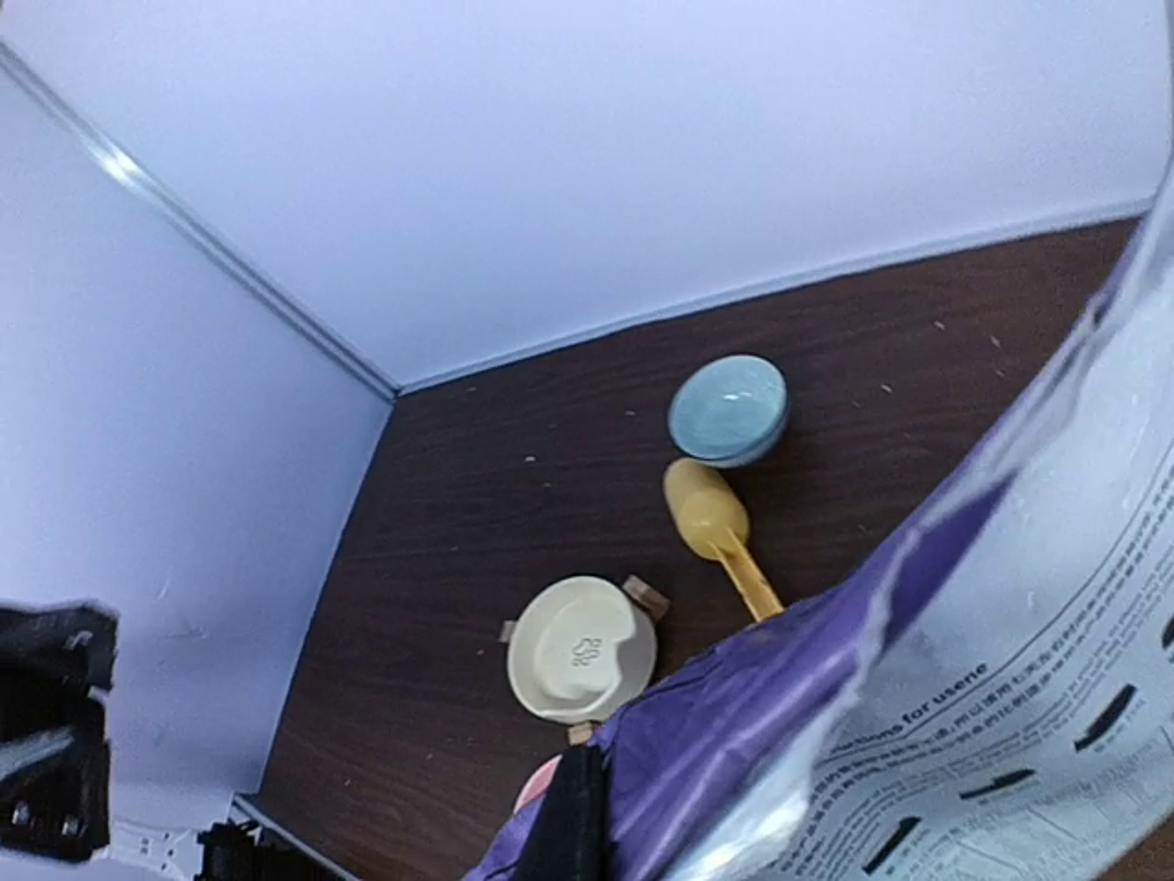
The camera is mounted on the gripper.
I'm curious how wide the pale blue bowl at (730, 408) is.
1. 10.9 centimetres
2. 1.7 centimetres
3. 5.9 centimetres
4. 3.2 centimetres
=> 1
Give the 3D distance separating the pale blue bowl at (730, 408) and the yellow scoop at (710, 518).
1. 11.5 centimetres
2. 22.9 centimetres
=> 1
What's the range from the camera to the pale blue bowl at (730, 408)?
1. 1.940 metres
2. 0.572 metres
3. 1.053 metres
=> 2
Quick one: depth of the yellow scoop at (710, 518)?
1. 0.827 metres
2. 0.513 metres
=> 2
